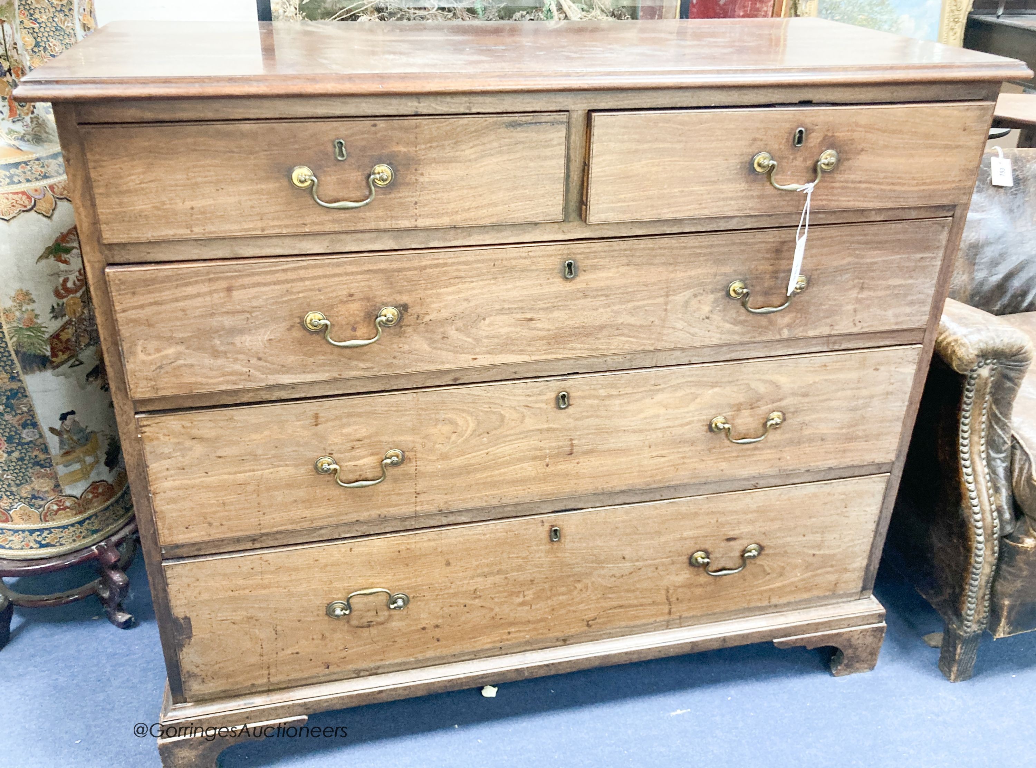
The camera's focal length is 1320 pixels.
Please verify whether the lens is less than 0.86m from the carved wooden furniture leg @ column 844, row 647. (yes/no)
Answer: no
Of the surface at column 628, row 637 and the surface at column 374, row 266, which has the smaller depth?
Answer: the surface at column 374, row 266
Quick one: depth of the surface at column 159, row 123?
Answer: 1.35m
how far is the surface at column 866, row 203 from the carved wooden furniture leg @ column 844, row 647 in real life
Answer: 0.66m
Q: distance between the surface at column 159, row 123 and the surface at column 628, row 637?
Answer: 0.90m
